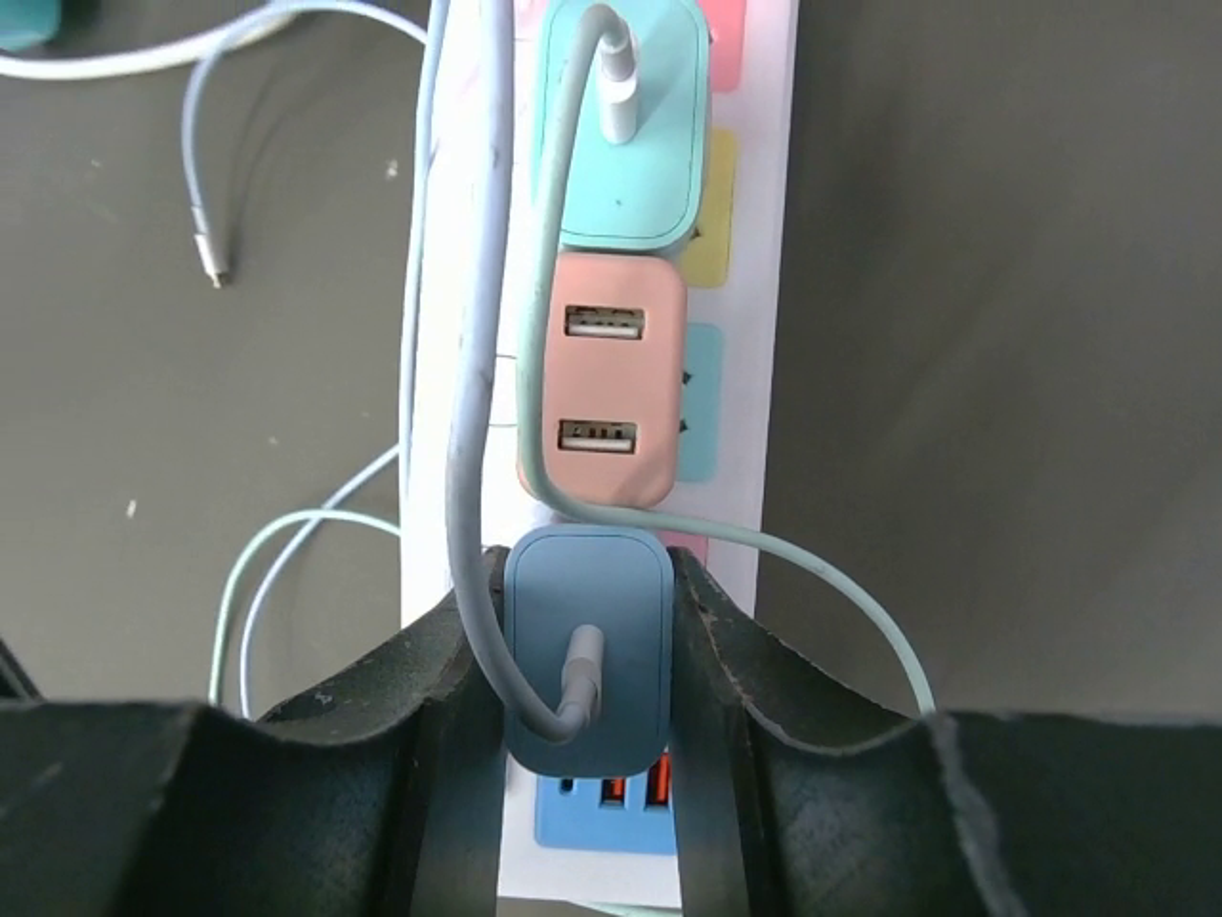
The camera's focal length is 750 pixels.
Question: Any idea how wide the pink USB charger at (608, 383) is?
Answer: 2.2 centimeters

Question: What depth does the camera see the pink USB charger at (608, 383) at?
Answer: 11.8 centimeters

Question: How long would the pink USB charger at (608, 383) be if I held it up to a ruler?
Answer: 3.9 centimeters

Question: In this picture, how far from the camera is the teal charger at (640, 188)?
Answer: 12.1 centimeters

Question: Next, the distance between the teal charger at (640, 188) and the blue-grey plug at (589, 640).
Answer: 7.3 centimeters

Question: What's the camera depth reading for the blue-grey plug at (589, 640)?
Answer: 11.4 centimeters

